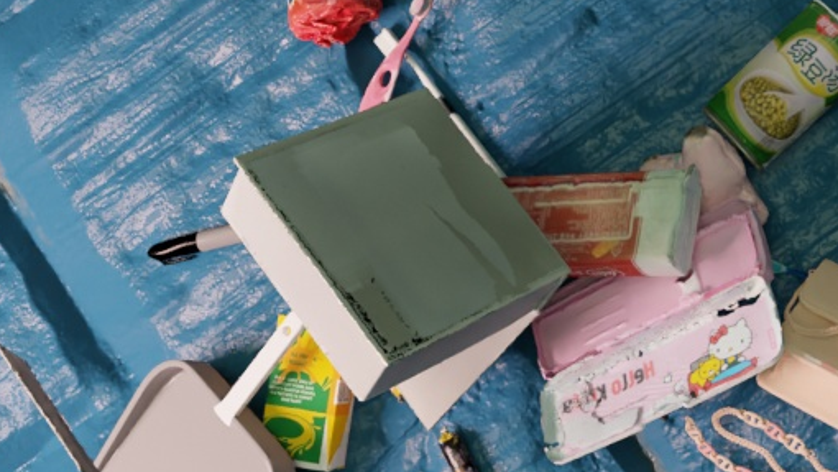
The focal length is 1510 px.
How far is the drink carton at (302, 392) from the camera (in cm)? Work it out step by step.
Edge pixels: (273, 370), (345, 465)
Real size ≈ 9.4 cm
Size in pixels = √((345 − 273)² + (465 − 370)²) = 119 px
Distance = focal length × real size / size in pixels = 1510 × 9.4 / 119 = 119.3 cm
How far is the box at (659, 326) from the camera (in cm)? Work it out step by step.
Edge pixels: (540, 394), (771, 289)
Real size ≈ 18.6 cm
Size in pixels = √((771 − 540)² + (394 − 289)²) = 254 px
Distance = focal length × real size / size in pixels = 1510 × 18.6 / 254 = 110.6 cm
